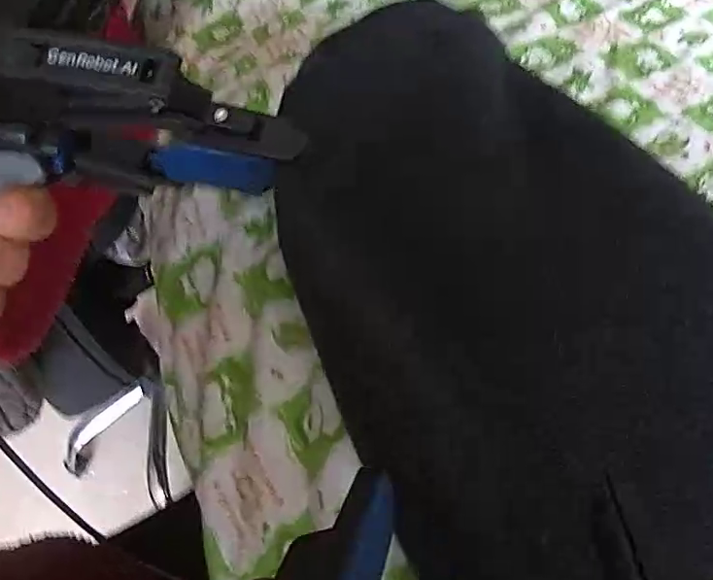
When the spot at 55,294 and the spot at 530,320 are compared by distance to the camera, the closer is the spot at 530,320.
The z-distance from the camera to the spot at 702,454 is 5.4 in.
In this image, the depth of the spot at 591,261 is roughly 7.2 in.
